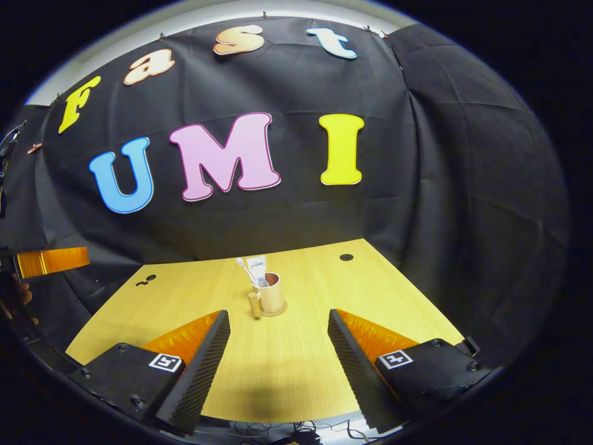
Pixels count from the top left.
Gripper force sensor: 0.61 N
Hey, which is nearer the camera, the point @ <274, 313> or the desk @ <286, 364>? The desk
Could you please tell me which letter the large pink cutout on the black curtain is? The letter M
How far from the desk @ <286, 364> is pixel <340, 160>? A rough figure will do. 728 mm
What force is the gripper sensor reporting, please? 0.61 N
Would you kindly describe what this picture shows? A wide-angle view from a two-fingered gripper shows a light wooden table with a mug holding a toothbrush and a tube, in front of a black curtain decorated with colourful letters.
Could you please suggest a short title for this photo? Gripper Facing a Tabletop Mug
